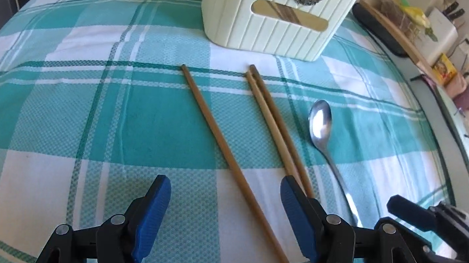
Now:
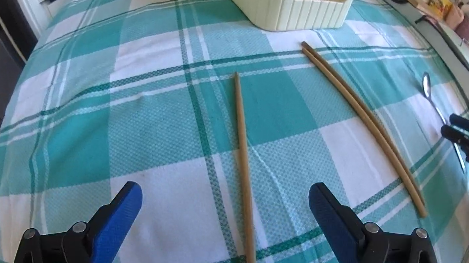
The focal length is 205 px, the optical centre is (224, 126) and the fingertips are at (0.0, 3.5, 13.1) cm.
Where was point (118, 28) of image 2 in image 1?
[81, 11]
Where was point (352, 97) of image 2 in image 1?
[284, 143]
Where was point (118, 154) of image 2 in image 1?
[20, 130]
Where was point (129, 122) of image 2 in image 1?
[38, 103]
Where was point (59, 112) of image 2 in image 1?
[3, 76]
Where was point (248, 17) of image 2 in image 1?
[204, 27]
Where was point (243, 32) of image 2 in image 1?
[188, 41]
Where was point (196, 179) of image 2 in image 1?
[61, 178]
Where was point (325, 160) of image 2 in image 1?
[207, 210]
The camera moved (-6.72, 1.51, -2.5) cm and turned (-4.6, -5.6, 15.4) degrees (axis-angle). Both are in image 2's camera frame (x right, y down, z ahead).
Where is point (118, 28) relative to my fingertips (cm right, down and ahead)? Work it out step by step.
In image 1: (81, 11)
Lens distortion: too large to triangulate
Estimated depth ~ 23.5 cm
Right of the camera ~ -14.8 cm
Down from the camera ~ -13.8 cm
From the fingertips = (right, down, depth) - fingertips = (-14.8, -13.8, 23.5) - (0.0, 3.5, 13.1) = (-14.8, -17.3, 10.4) cm
Between the fingers? no
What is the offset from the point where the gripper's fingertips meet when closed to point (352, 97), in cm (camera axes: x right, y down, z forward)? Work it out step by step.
In image 1: (284, 143)
Lens distortion: too large to triangulate
Estimated depth ~ 17.7 cm
Right of the camera ~ 13.1 cm
Down from the camera ~ -3.0 cm
From the fingertips = (right, down, depth) - fingertips = (13.1, -3.0, 17.7) - (0.0, 3.5, 13.1) = (13.1, -6.5, 4.6) cm
Between the fingers? no
